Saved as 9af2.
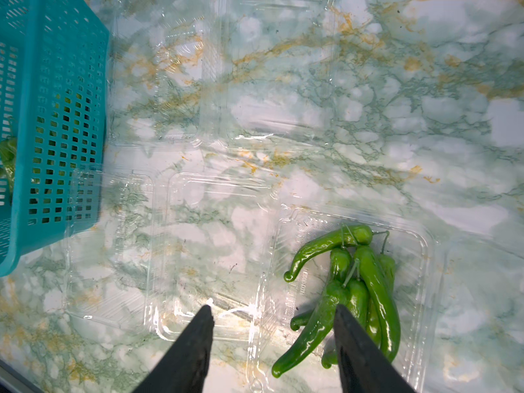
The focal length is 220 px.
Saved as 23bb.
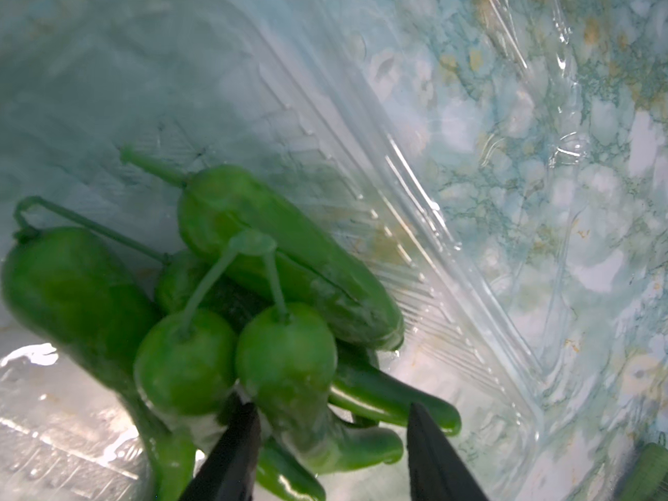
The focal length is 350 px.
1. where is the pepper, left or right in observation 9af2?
Right.
